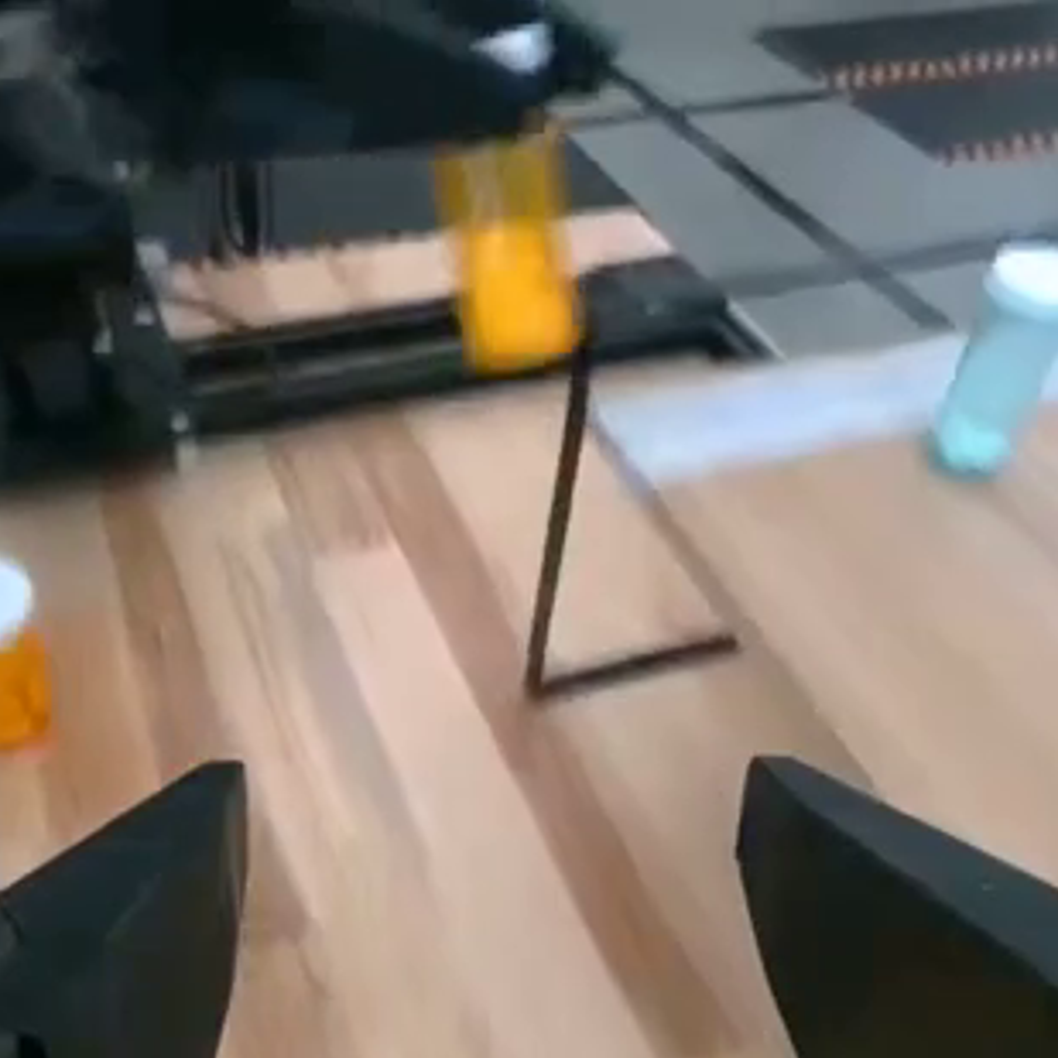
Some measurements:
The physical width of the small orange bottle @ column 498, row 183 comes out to 2.2 cm.
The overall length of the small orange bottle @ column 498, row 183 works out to 4.5 cm.
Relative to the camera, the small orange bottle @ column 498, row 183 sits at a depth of 21.9 cm.
